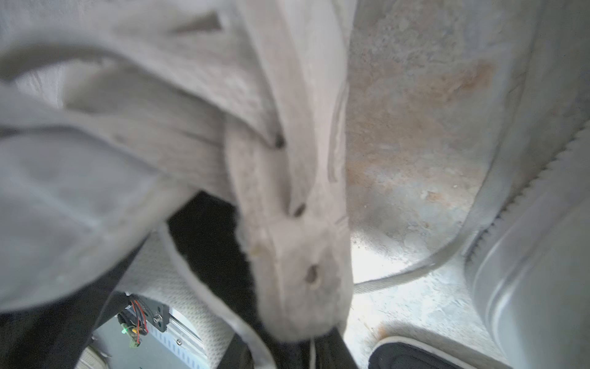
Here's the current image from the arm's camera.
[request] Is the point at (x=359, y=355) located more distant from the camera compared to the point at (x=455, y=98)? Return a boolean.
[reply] True
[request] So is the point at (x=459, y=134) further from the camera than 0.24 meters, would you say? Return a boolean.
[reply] False
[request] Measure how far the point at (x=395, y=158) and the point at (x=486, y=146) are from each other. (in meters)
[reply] 0.046 meters.
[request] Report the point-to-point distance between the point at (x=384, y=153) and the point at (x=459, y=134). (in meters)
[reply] 0.040 meters.
